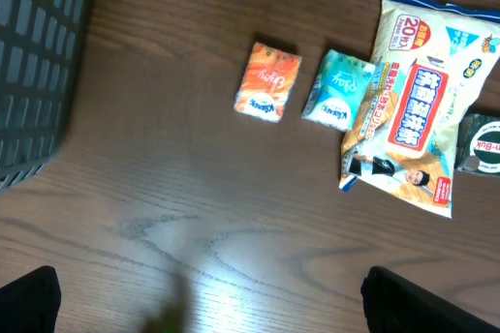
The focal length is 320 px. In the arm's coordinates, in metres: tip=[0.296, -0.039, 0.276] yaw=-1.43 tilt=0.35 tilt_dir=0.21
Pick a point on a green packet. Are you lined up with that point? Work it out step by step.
Green packet: pixel (486, 141)
Going straight down, the gripper lands at: (213, 178)
Offset right in the image ≈ 0.295 m
Offset up in the image ≈ 0.048 m
Image right, in the arm's axes = (cos(yaw), sin(yaw)) = (cos(-1.43), sin(-1.43)) = (0.140, -0.990)
Image up, in the arm's axes = (-sin(yaw), cos(yaw)) = (0.990, 0.140)
Move = offset right × image right + offset up × image up = 0.295 × (0.140, -0.990) + 0.048 × (0.990, 0.140) = (0.089, -0.285) m
New position = tip + move = (0.296, -0.039) + (0.089, -0.285) = (0.385, -0.324) m
Distance to move = √(0.089² + (-0.285)²) = 0.299 m
Lined up (within 0.02 m)? 0.299 ≥ 0.02, so no
